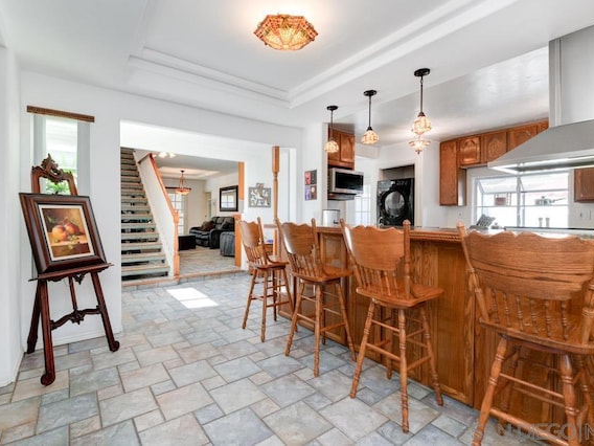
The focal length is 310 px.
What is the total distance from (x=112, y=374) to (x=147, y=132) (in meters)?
4.21

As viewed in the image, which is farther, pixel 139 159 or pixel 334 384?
pixel 139 159

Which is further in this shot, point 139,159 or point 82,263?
point 139,159

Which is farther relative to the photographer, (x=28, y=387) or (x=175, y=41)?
(x=175, y=41)

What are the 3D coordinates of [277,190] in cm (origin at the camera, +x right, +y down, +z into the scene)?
(-33, -57, 529)

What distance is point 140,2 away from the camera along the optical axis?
5.86ft

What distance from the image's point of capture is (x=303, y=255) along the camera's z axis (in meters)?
2.44

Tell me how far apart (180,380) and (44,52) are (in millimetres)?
2630

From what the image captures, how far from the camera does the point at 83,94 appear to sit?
9.33 ft

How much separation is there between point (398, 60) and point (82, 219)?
2.94 m

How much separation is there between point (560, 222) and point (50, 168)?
6217mm

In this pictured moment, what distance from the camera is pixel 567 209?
14.5 ft

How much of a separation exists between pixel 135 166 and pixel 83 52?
18.7 ft

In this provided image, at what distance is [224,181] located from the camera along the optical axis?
11274 mm

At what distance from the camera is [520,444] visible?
5.08ft

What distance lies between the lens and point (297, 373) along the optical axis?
224cm

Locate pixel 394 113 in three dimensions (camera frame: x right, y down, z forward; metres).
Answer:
(1.30, -1.46, 4.10)

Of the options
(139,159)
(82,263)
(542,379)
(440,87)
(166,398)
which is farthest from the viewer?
(139,159)

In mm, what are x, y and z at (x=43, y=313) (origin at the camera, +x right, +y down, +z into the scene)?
(-1800, 642, 2180)

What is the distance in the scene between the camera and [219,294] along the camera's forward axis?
4.50 m

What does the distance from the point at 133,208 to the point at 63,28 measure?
488 centimetres

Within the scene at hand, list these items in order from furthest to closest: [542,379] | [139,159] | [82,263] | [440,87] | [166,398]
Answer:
1. [139,159]
2. [440,87]
3. [82,263]
4. [166,398]
5. [542,379]

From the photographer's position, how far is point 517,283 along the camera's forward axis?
1.19 meters
